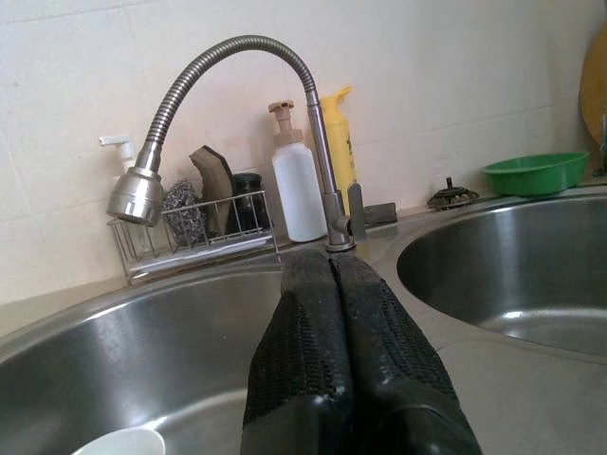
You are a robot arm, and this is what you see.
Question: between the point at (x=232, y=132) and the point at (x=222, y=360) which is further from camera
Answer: point at (x=232, y=132)

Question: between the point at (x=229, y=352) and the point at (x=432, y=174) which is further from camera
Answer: point at (x=432, y=174)

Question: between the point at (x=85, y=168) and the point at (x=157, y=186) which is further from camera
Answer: point at (x=85, y=168)

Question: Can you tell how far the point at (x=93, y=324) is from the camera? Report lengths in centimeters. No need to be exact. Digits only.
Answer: 43

